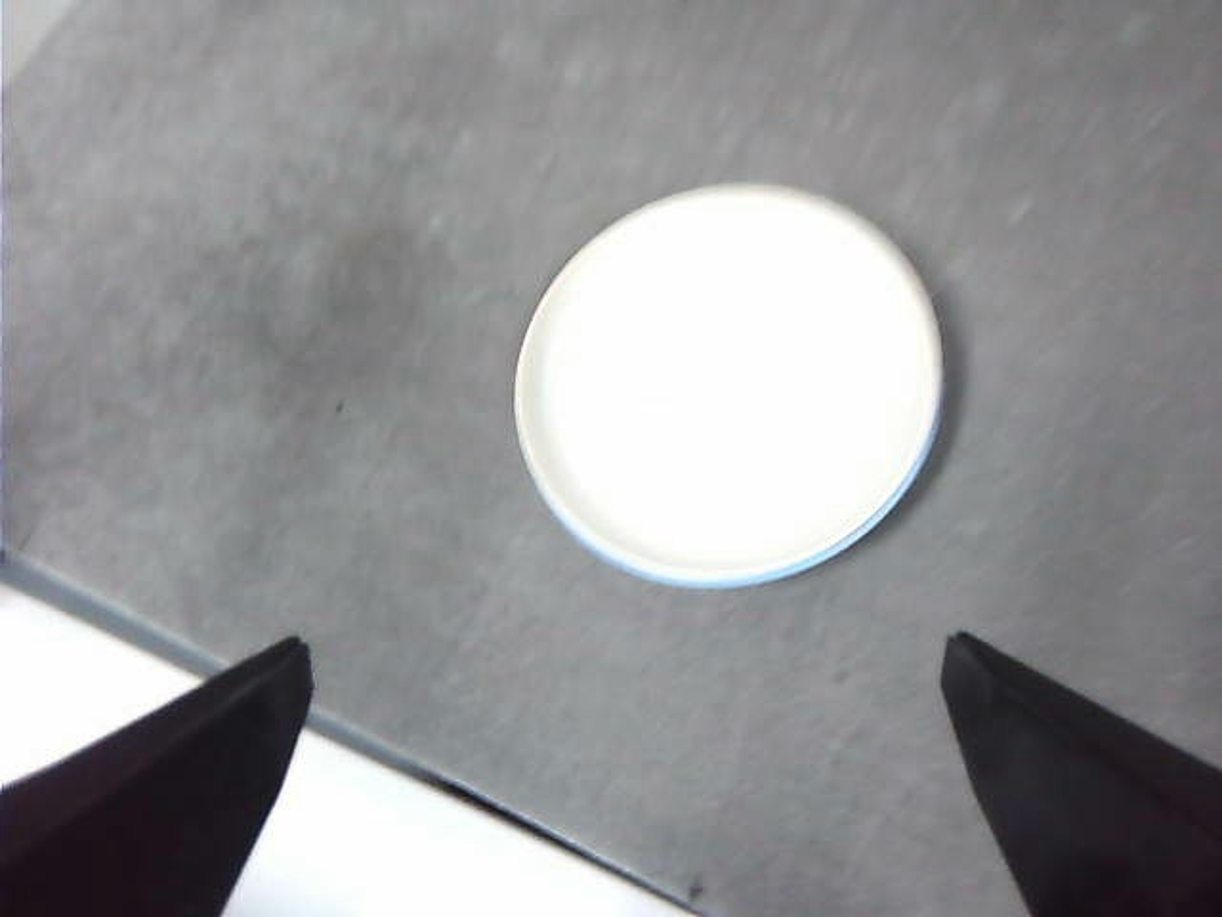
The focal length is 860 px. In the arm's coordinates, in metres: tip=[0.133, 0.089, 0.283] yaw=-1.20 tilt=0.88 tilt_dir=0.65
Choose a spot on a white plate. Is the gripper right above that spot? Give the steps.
White plate: pixel (728, 392)
Where the gripper would land: (831, 814)
Offset right in the image ≈ -0.031 m
Offset up in the image ≈ 0.199 m
Image right, in the arm's axes = (cos(yaw), sin(yaw)) = (cos(-1.20), sin(-1.20)) = (0.362, -0.932)
Image up, in the arm's axes = (-sin(yaw), cos(yaw)) = (0.932, 0.362)
Move = offset right · image right + offset up · image up = -0.031 · (0.362, -0.932) + 0.199 · (0.932, 0.362) = (0.174, 0.101) m
Target = tip + move = (0.133, 0.089) + (0.174, 0.101) = (0.307, 0.190) m
Length of the move = √(0.174² + 0.101²) = 0.201 m
Lined up (within 0.02 m)? 0.201 ≥ 0.02, so no
